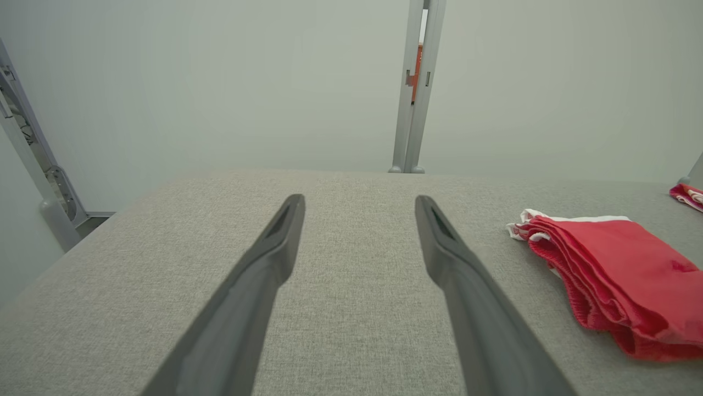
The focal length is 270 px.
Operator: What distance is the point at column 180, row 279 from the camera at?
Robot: Roughly 24.9cm.
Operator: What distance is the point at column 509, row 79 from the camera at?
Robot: Roughly 67.5cm.
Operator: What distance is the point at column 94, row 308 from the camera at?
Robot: Roughly 22.1cm.
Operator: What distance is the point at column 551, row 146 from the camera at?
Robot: Roughly 76.6cm.
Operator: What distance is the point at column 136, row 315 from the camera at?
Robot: Roughly 21.6cm.
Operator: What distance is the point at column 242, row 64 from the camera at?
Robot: Roughly 64.5cm.
